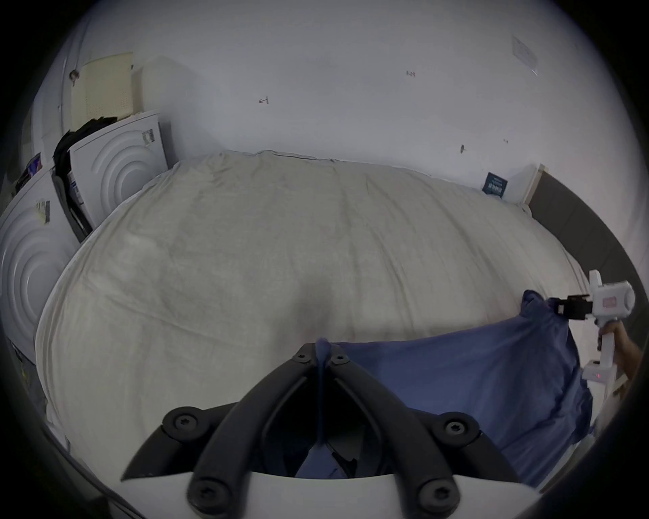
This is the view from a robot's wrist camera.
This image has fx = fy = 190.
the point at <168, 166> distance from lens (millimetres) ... 893
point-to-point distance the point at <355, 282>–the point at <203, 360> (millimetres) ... 219
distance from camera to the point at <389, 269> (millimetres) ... 288
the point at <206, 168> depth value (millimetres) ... 602
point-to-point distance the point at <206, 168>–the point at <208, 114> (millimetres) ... 446
